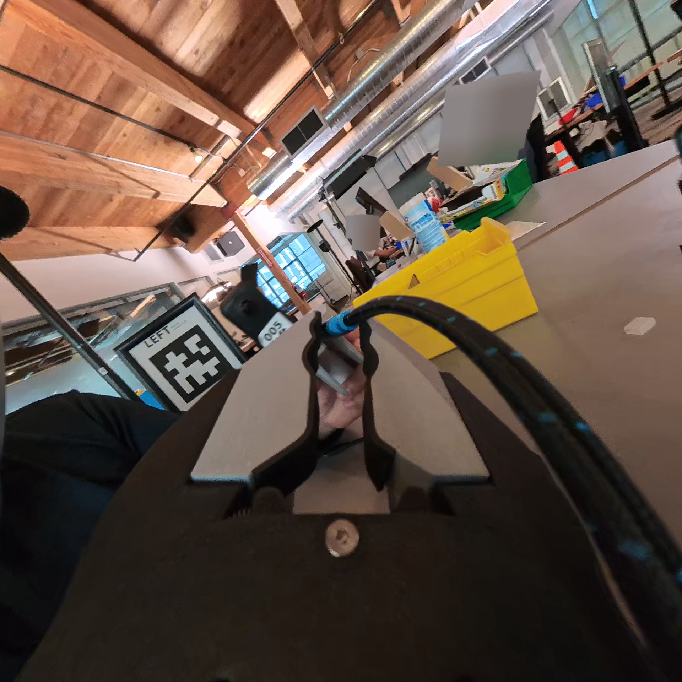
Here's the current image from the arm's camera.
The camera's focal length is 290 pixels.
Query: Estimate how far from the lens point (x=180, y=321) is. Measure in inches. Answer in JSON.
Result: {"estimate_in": 29.1}
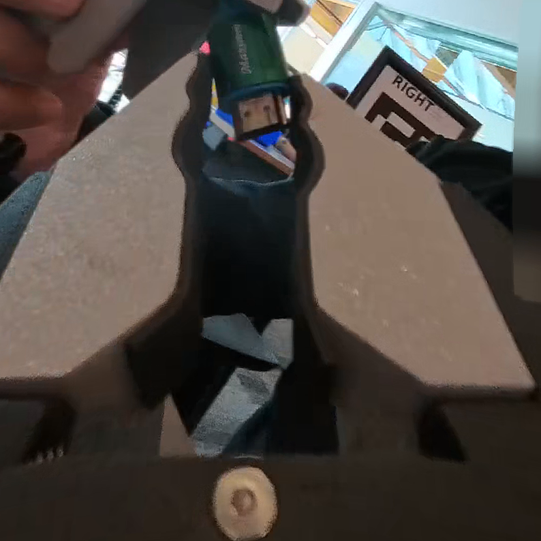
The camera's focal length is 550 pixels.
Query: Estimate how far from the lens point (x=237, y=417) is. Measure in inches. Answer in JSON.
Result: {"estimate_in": 27.2}
